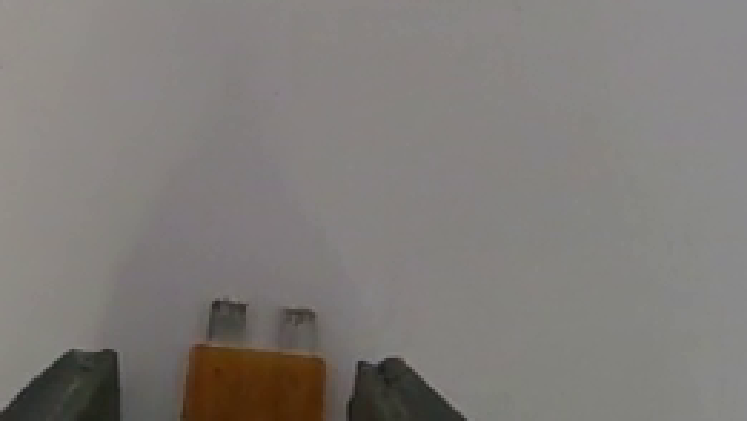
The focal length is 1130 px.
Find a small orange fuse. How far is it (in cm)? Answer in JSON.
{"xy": [250, 396], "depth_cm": 15.2}
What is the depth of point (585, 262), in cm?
15.6
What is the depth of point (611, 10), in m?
0.156
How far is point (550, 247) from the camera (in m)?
0.156
